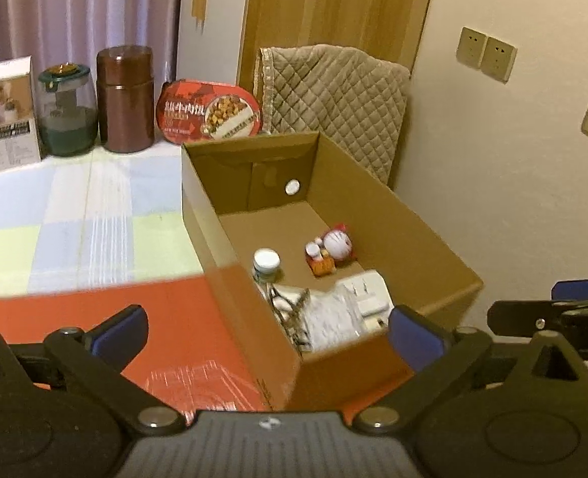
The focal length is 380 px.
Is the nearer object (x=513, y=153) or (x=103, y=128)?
(x=103, y=128)

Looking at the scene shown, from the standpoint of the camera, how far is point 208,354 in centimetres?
38.6

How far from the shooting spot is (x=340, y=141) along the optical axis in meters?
0.907

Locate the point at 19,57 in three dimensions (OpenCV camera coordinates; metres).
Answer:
(-1.072, -0.702, 1.067)

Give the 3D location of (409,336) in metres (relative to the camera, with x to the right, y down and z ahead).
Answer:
(0.037, 0.032, 0.116)

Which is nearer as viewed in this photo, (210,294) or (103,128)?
(210,294)

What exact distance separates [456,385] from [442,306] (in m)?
0.258

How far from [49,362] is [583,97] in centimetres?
84.7

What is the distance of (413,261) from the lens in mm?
432

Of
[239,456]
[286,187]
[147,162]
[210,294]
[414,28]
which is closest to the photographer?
[239,456]

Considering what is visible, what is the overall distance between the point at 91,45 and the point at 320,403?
151.0 centimetres

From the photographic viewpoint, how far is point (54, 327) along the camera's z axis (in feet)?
1.183

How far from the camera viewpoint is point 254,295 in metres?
0.301

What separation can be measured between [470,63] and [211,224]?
771 millimetres

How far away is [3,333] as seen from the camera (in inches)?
13.02

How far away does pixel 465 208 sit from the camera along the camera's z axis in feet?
2.938

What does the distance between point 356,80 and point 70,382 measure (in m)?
0.887

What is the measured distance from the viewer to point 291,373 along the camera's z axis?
0.266 m

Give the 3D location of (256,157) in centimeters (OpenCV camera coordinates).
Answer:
(-5.2, -11.4, 52.2)

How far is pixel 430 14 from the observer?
2.748 ft

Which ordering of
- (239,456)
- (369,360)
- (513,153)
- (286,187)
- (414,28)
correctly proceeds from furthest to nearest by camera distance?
(414,28)
(513,153)
(286,187)
(369,360)
(239,456)

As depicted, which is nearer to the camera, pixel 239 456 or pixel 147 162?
pixel 239 456

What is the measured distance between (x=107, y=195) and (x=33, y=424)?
0.575m
